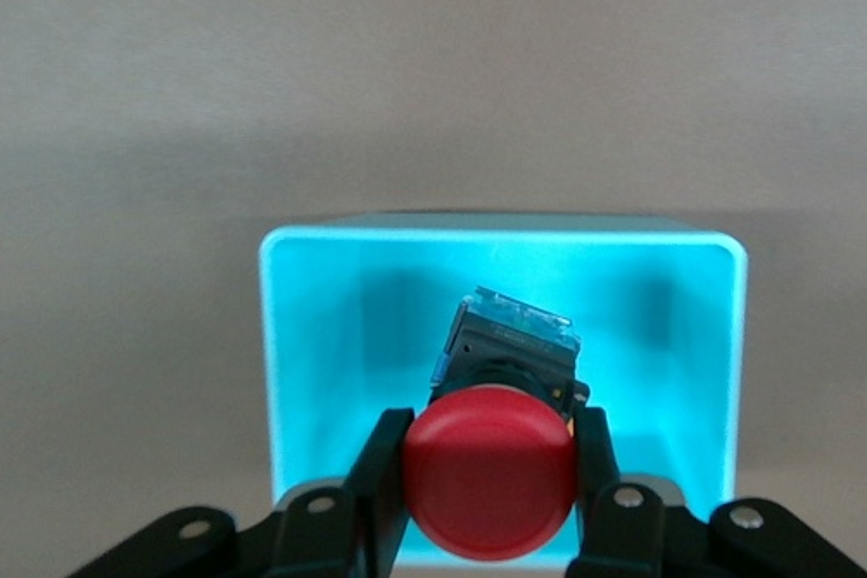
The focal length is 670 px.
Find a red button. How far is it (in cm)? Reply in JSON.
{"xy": [489, 454], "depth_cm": 13.9}
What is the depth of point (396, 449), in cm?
14.2
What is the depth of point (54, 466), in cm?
28.4
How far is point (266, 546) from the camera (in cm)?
11.1
